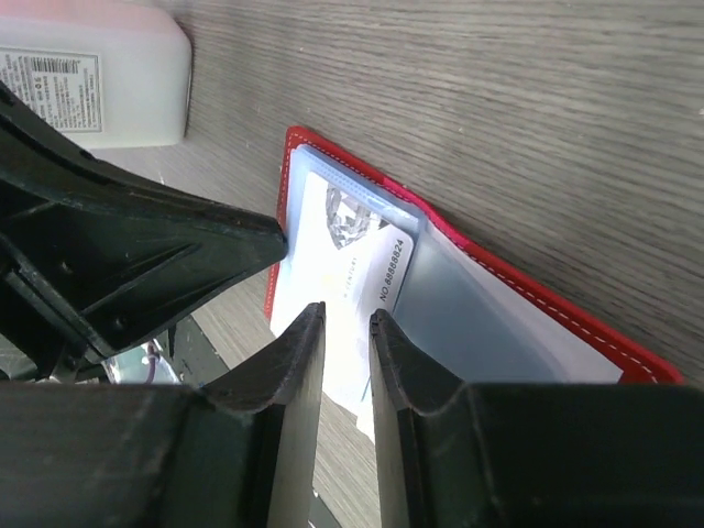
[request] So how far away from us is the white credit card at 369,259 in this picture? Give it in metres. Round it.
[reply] 0.15m.
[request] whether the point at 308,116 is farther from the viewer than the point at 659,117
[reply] Yep.
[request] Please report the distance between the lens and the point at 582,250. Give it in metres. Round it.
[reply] 0.10m.
